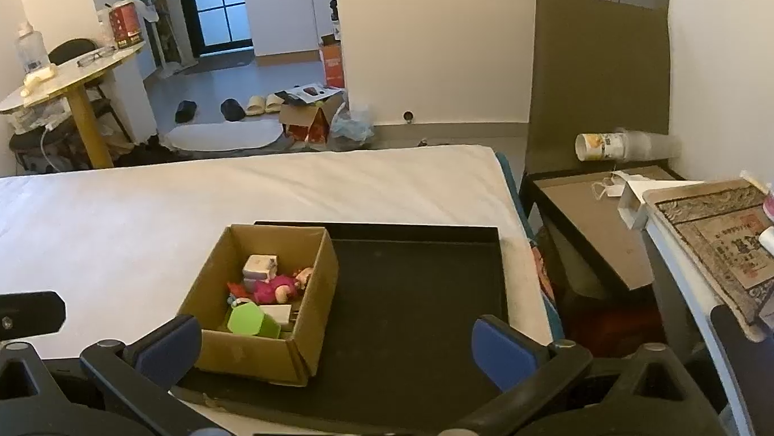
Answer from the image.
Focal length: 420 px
Prompt: To drag the green block at (246, 321) toward the middle of the image, which side of it do you hold, left or right?
Response: right

Prompt: If the green block at (246, 321) must end up exactly halfway across the photo, which way does it travel, left or right?
Response: right

